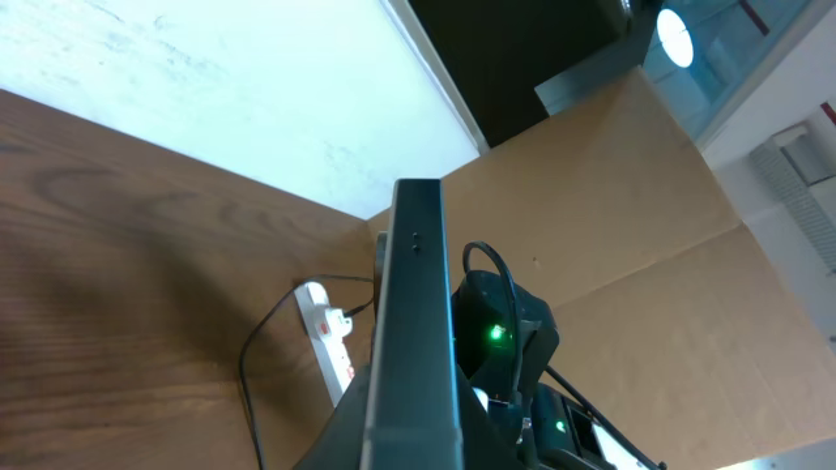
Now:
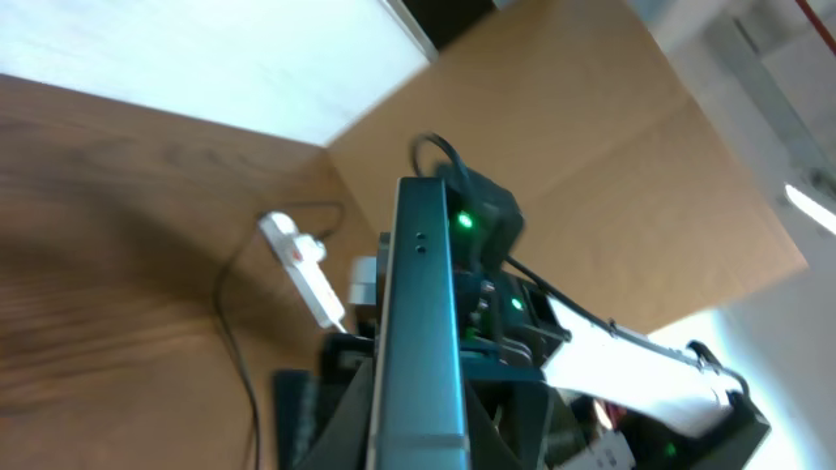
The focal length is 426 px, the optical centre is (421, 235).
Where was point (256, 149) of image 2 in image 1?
[304, 216]
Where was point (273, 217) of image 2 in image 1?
[309, 286]
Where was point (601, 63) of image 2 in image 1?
[650, 177]
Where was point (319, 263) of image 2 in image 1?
[344, 338]
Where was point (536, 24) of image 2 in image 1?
[587, 133]
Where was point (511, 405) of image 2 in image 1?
out of view
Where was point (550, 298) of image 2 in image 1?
[596, 425]
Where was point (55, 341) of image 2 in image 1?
[76, 388]
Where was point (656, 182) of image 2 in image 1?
[702, 303]
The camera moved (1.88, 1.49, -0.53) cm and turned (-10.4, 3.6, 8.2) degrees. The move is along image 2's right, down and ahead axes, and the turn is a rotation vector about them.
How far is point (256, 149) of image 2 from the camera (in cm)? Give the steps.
In image 1: (304, 216)
Lens distortion: small
Without the rotation = (304, 216) rotated by (10.4, -3.6, -8.2) degrees = (265, 156)
Disparity in x = 265 - 256 = 9 px, too small to triangulate
Depth: about 83.8 cm
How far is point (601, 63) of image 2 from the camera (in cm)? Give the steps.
In image 1: (650, 177)
Lens distortion: small
Without the rotation = (650, 177) rotated by (10.4, -3.6, -8.2) degrees = (611, 67)
Disparity in x = 611 - 601 = 10 px
Pixels from centre = 611 - 421 = 190 px
Depth = (focal length * move right - pixels from centre * move ahead) / disparity = (426 * 1.88 - 190 * (-0.53)) / 10 = (800.88 - (-100.7)) / 10 = 901.58 / 10 = 90.2 cm
